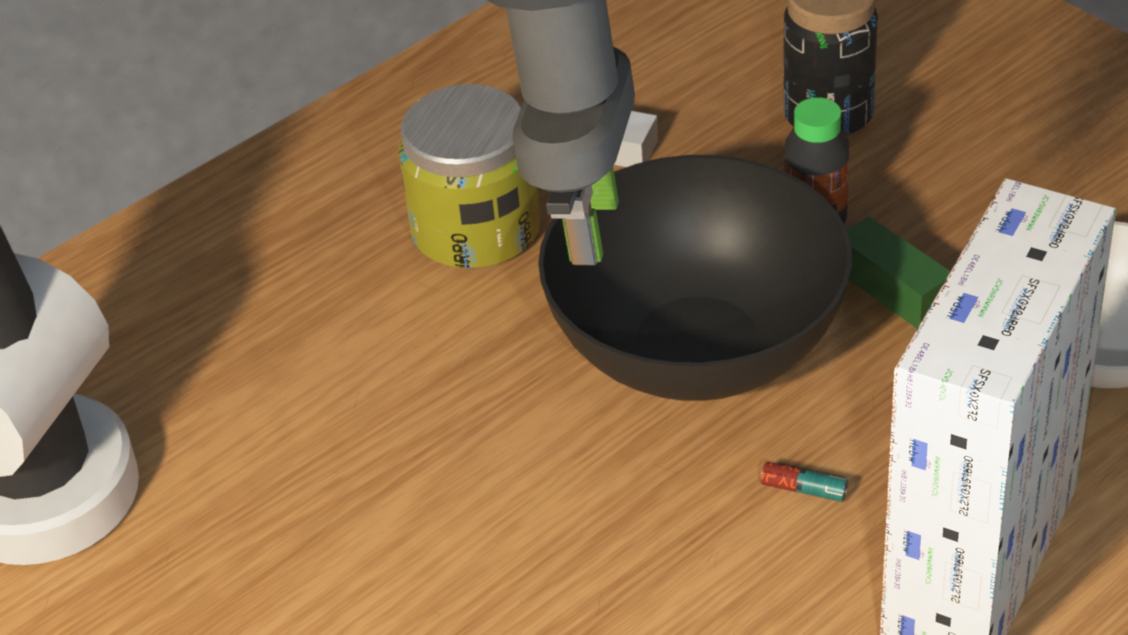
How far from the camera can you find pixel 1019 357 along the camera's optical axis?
1070mm

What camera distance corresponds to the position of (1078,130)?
60.33 inches

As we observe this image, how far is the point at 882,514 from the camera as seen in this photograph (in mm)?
1293

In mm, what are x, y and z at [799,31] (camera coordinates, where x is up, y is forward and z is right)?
(194, 1488, 159)

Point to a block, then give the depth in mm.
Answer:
[893, 271], 1397 mm

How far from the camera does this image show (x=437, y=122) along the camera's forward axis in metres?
1.433

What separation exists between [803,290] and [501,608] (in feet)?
0.974

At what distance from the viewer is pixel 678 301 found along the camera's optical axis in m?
1.428

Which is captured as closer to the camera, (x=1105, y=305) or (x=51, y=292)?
(x=51, y=292)

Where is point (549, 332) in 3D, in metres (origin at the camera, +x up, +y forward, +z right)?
(-0.010, 1.422, -0.010)

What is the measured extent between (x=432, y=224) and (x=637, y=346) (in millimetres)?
161

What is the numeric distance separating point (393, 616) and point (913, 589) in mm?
298

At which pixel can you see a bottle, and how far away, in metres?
(820,151), 1.427 metres

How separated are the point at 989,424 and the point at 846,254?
0.975 feet

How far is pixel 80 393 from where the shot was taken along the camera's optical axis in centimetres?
140.9

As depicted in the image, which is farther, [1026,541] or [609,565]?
[609,565]

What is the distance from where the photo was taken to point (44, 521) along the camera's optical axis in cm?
128.5

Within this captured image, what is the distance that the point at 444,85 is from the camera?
1.617 m

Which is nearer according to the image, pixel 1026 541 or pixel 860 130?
pixel 1026 541
